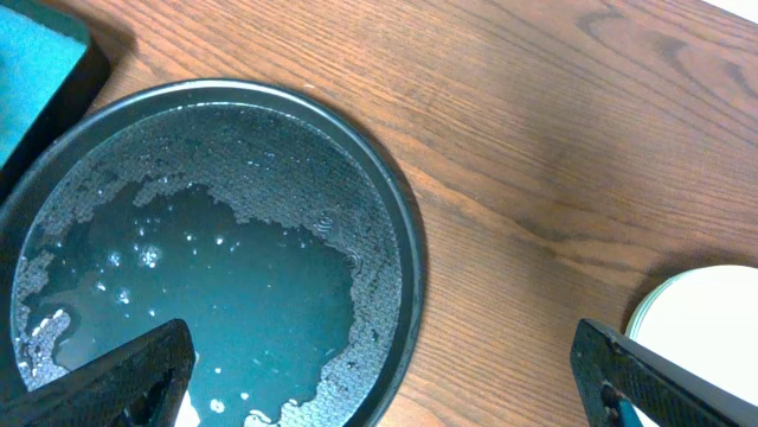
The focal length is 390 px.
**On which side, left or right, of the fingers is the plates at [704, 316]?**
With respect to the fingers, the plates at [704, 316] is located on the right.

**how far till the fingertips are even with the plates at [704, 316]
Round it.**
The approach depth from the fingertips to the plates at [704, 316] is about 8 inches.

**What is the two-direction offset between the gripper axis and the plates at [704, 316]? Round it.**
To center the plates at [704, 316] on the tool axis, the gripper moves 12 inches to the right and 6 inches down.

